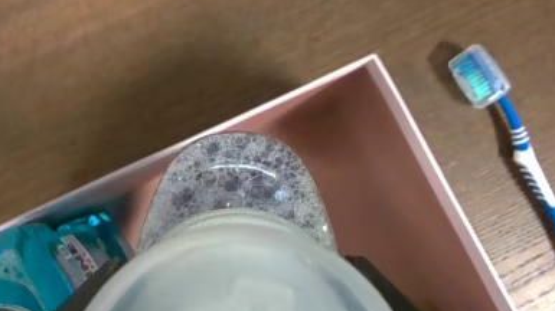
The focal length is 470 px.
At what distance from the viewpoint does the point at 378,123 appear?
24.2 centimetres

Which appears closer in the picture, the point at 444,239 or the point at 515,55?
the point at 444,239

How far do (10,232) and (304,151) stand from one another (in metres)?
0.18

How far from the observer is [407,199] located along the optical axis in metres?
0.26

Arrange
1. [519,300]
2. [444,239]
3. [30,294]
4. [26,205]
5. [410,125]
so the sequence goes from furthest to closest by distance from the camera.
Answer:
[519,300] → [26,205] → [444,239] → [410,125] → [30,294]

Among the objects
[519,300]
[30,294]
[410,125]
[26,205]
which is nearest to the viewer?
[30,294]

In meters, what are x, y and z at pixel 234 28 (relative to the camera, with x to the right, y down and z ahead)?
(-0.029, -0.084, 0.302)

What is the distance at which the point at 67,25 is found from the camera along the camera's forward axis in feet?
0.95

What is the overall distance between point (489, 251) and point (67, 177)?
0.27m

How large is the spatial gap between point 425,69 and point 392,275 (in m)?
0.13

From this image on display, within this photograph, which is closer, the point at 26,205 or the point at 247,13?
the point at 26,205

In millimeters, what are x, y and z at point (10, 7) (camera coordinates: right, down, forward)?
(-175, -97, 287)

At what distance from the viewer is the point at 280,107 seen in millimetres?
222

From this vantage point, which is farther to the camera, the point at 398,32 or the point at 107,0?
the point at 398,32

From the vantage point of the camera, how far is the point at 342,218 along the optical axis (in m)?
0.30

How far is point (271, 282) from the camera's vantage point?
0.07 metres

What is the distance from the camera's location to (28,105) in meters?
0.28

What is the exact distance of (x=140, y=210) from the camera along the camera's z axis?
0.28 m

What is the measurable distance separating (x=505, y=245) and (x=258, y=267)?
27.7 centimetres

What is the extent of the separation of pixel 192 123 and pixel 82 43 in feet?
0.29

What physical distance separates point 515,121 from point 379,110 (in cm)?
12.4

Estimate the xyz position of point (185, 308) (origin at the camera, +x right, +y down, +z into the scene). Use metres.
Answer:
(-0.013, 0.022, 0.069)

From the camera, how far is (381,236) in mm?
297
